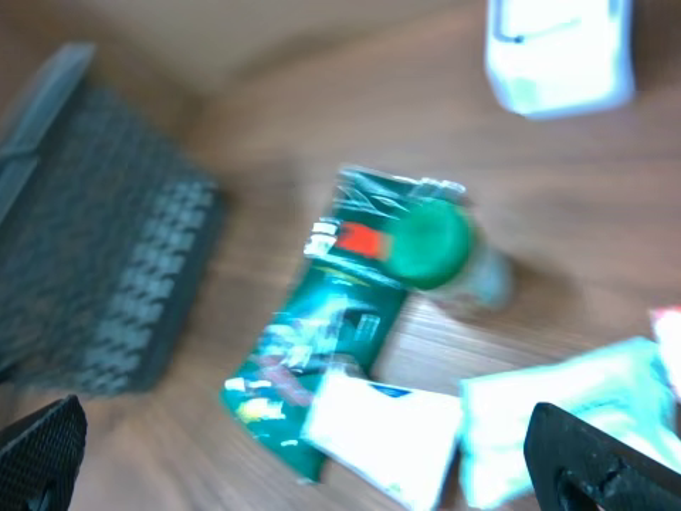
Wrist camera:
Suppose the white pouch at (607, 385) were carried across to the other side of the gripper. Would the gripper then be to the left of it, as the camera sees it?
no

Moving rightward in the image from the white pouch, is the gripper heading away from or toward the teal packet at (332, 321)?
away from

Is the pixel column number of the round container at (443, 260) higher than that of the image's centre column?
yes

